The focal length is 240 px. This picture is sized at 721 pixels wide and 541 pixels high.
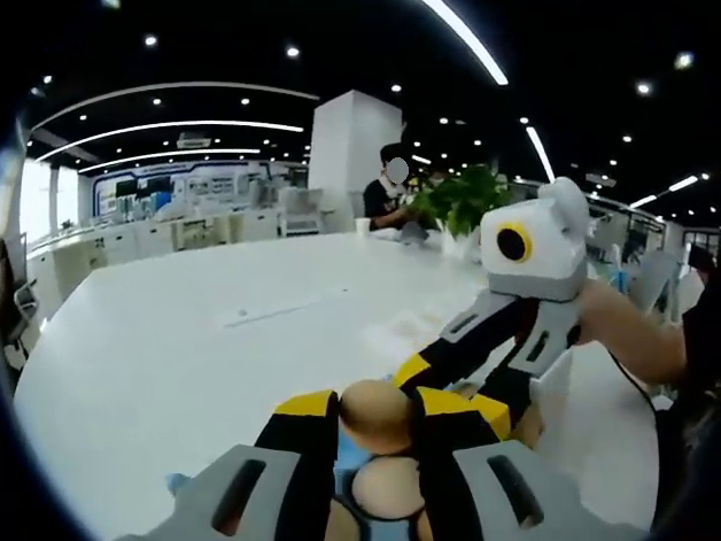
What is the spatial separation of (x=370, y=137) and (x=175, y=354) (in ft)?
11.974

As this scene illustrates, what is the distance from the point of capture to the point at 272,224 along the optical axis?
2571mm

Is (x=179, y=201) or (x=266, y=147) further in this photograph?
(x=266, y=147)

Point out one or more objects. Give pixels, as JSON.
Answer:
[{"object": "blue-and-white wall display", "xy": [165, 191]}]

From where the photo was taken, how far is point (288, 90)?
295.4 centimetres

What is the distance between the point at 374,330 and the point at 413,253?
611mm

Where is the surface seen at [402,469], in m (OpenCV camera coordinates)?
(0.020, 0.100, 0.092)

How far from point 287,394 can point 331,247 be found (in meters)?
0.680

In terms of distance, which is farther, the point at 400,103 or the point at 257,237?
the point at 400,103

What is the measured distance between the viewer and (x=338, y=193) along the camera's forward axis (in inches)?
129.65

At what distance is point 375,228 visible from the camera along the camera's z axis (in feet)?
3.970

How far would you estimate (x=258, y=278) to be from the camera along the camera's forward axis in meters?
0.513

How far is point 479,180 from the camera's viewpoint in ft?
2.199

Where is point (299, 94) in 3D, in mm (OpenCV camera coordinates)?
(-1013, -2827, 3097)

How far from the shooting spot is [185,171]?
4600 millimetres

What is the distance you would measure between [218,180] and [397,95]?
4.710m

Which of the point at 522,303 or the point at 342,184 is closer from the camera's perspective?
the point at 522,303

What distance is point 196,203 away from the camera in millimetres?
2460
